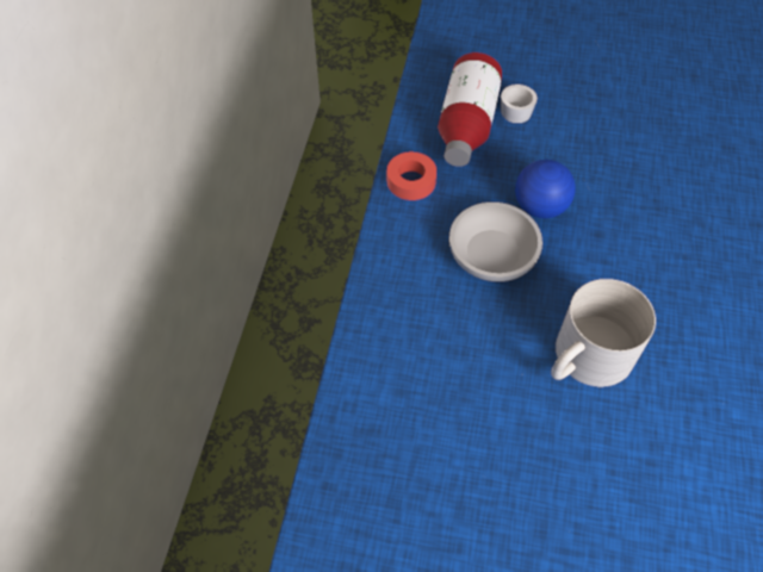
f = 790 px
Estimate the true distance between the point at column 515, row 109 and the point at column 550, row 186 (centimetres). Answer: 15.8
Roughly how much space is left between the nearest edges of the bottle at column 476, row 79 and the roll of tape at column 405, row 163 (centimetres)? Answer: 1.3
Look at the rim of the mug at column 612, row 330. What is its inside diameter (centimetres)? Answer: 7.9
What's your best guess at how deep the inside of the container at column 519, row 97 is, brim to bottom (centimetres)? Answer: 2.2
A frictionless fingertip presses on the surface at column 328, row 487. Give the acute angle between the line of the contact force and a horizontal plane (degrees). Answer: 90
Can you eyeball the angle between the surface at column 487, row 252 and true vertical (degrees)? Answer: 90
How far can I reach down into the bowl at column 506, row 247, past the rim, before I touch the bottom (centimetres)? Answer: 2.4
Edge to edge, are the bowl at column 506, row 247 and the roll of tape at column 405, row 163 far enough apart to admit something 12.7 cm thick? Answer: No
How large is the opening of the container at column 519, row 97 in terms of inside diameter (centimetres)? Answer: 3.5
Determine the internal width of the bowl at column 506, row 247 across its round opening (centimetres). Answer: 9.2
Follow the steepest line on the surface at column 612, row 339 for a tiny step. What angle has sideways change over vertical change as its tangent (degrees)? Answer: 90
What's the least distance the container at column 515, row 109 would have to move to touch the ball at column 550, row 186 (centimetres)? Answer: 10.0
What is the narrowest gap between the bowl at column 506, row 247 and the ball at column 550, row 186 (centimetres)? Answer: 0.5
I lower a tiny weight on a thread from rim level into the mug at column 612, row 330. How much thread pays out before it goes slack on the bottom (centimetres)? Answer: 7.0
